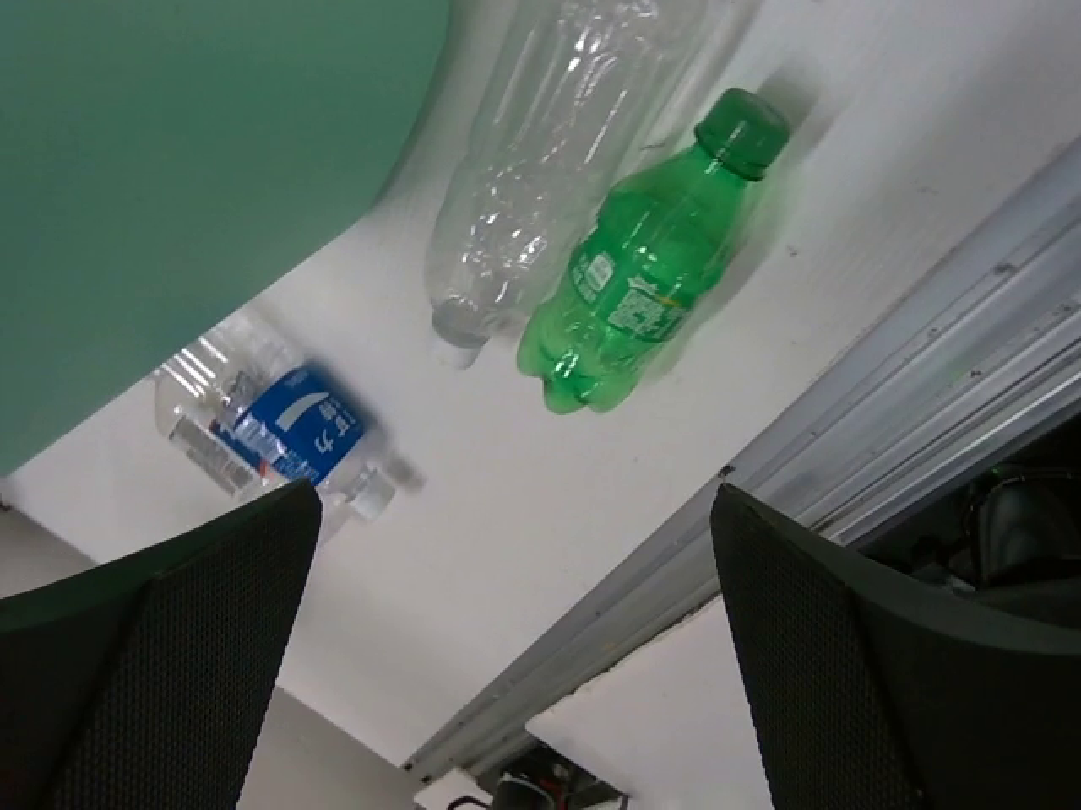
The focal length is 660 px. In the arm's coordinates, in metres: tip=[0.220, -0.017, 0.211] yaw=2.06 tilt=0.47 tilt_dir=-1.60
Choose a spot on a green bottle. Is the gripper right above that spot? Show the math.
Green bottle: at (659, 245)
Going straight down, the gripper lands at: (680, 242)
Offset right in the picture ~ -0.007 m
Offset up in the picture ~ -0.002 m
Picture right, in the arm's axes = (cos(yaw), sin(yaw)) = (cos(2.06), sin(2.06)) = (-0.470, 0.883)
Picture up, in the arm's axes = (-sin(yaw), cos(yaw)) = (-0.883, -0.470)
Move = offset right * picture right + offset up * picture up = -0.007 * (-0.470, 0.883) + (-0.002) * (-0.883, -0.470) = (0.005, -0.005) m
Target = tip + move = (0.220, -0.017) + (0.005, -0.005) = (0.225, -0.022) m
Length of the move = sqrt(0.005**2 + (-0.005)**2) = 0.007 m
Lined up (within 0.02 m)? 0.007 < 0.02, so yes
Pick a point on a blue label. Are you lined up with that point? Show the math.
Blue label: at (301, 426)
Going straight down, the gripper lands at: (680, 242)
Offset right in the picture ~ -0.237 m
Offset up in the picture ~ -0.174 m
Picture right, in the arm's axes = (cos(yaw), sin(yaw)) = (cos(2.06), sin(2.06)) = (-0.470, 0.883)
Picture up, in the arm's axes = (-sin(yaw), cos(yaw)) = (-0.883, -0.470)
Move = offset right * picture right + offset up * picture up = -0.237 * (-0.470, 0.883) + (-0.174) * (-0.883, -0.470) = (0.265, -0.127) m
Target = tip + move = (0.220, -0.017) + (0.265, -0.127) = (0.485, -0.144) m
Length of the move = sqrt(0.265**2 + (-0.127)**2) = 0.294 m
Lined up (within 0.02 m)? 0.294 >= 0.02, so no
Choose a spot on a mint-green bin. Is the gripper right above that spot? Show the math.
Mint-green bin: at (193, 144)
Going straight down, the gripper lands at: (680, 242)
Offset right in the picture ~ -0.116 m
Offset up in the picture ~ 0.052 m
Picture right, in the arm's axes = (cos(yaw), sin(yaw)) = (cos(2.06), sin(2.06)) = (-0.470, 0.883)
Picture up, in the arm's axes = (-sin(yaw), cos(yaw)) = (-0.883, -0.470)
Move = offset right * picture right + offset up * picture up = -0.116 * (-0.470, 0.883) + 0.052 * (-0.883, -0.470) = (0.009, -0.127) m
Target = tip + move = (0.220, -0.017) + (0.009, -0.127) = (0.229, -0.144) m
Length of the move = sqrt(0.009**2 + (-0.127)**2) = 0.127 m
Lined up (within 0.02 m)? 0.127 >= 0.02, so no
